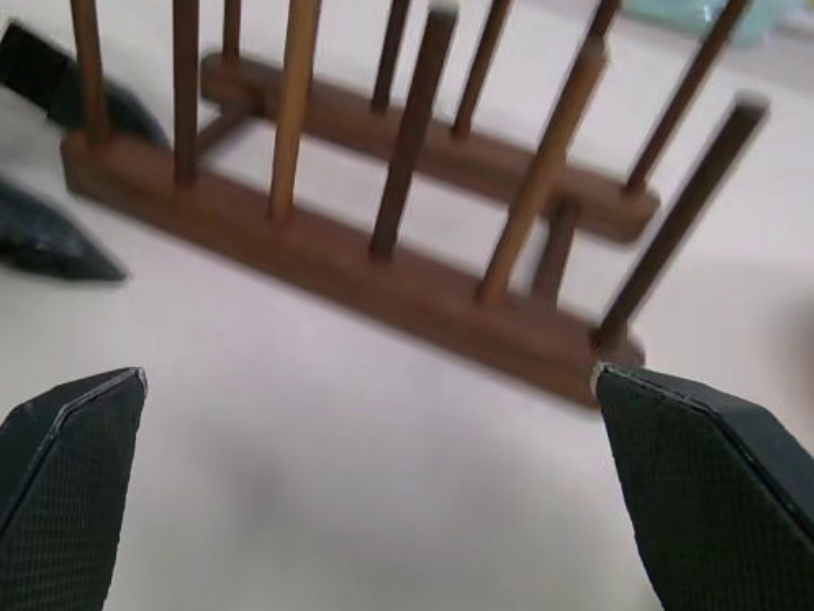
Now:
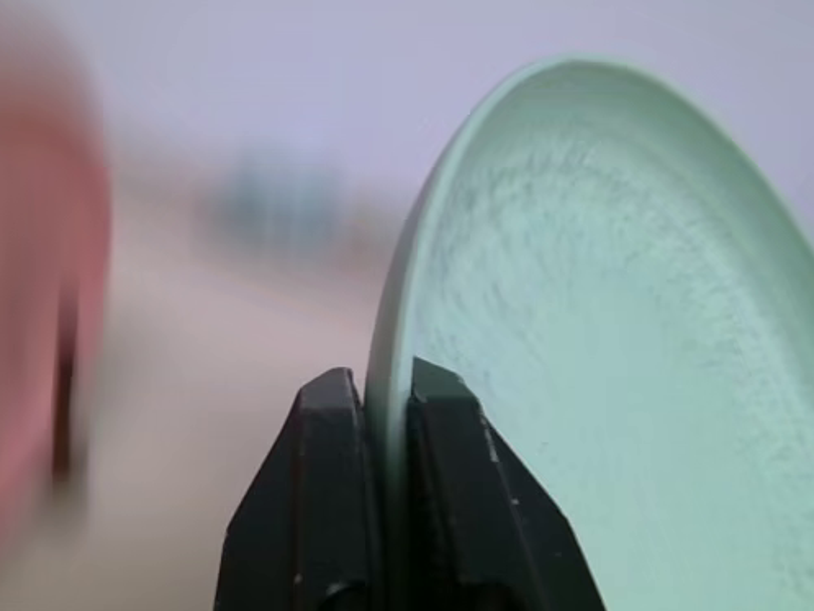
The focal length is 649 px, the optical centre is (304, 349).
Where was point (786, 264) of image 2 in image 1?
out of view
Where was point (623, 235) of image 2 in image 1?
out of view
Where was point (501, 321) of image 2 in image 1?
out of view
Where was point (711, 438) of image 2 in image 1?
out of view
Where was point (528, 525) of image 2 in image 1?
on the gripper
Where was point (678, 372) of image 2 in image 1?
out of view
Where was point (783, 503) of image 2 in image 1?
out of view
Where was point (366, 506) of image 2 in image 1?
on the gripper
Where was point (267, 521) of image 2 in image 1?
on the gripper
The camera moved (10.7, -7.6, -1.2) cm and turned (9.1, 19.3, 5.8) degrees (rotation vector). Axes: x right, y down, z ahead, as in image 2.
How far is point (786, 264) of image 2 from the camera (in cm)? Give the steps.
Same point in image 1: out of view, so can't triangulate
Estimated depth ≈ 18.9 cm
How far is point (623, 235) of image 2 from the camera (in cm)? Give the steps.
Same point in image 1: out of view, so can't triangulate
Estimated depth ≈ 16.1 cm
